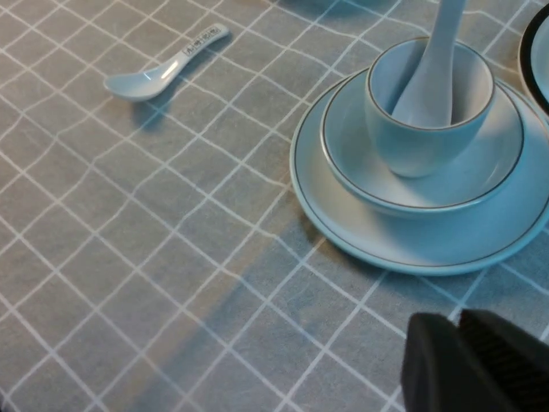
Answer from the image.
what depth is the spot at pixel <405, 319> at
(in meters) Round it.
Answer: Close to 0.34 m.
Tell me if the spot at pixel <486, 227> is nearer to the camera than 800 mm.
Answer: yes
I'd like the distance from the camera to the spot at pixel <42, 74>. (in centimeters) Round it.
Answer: 49 cm from the camera.
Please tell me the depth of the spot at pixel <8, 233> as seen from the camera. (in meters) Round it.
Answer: I'd estimate 0.40 m.
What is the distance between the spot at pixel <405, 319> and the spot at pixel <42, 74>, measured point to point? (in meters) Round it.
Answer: I get 0.40 m.
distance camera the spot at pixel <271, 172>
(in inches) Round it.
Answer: It's roughly 16 in from the lens.
